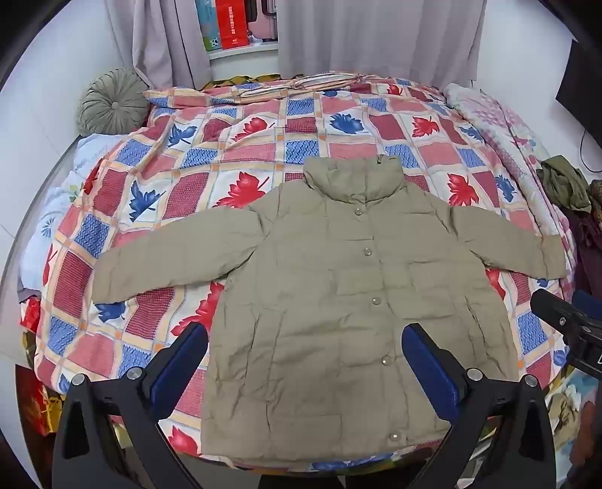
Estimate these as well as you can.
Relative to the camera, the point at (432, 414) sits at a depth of 25 centimetres.
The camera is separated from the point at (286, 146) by 61 centimetres.
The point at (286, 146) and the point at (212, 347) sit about 55 centimetres from each other.
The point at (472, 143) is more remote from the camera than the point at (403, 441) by 40 centimetres.
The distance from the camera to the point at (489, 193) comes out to 51 centimetres.
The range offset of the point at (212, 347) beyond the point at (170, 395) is 28 centimetres.
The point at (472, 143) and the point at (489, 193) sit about 30 centimetres from each other.
